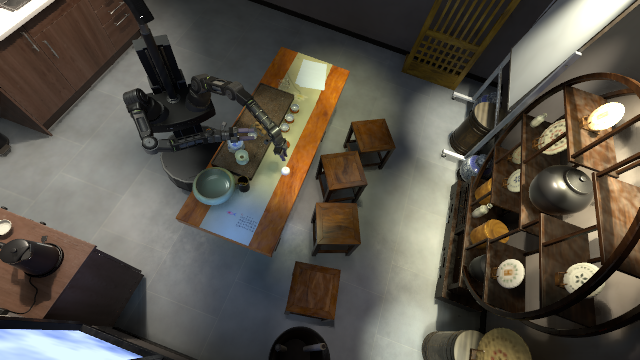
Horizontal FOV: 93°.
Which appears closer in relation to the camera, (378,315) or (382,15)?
(378,315)

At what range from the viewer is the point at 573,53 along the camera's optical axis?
2044mm

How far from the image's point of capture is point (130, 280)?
7.310 ft

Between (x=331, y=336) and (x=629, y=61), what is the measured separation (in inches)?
112.13

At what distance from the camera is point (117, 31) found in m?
3.10

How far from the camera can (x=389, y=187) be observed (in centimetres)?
305.0

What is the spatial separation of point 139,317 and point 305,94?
211.9 centimetres

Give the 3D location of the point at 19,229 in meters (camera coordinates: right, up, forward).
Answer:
(-1.661, -0.274, 1.694)

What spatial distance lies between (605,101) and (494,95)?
4.654 ft

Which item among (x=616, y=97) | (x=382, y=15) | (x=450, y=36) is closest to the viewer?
(x=616, y=97)

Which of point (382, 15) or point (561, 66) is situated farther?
point (382, 15)

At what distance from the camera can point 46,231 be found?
1.71 metres

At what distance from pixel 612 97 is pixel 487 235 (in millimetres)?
1166

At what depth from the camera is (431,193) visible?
3083 millimetres

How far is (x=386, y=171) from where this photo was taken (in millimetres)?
3130

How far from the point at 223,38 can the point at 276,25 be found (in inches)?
27.49

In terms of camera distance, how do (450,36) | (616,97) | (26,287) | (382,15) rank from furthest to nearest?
(382,15) > (450,36) > (616,97) > (26,287)

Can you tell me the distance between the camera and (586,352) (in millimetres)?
1636

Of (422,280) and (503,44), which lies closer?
(422,280)

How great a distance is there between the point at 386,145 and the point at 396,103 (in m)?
1.03

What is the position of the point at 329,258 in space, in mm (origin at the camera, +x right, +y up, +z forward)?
(82, -679, 2653)

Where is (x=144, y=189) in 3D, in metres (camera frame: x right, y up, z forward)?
(-1.553, -0.084, 2.712)

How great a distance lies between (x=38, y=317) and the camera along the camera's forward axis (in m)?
1.52
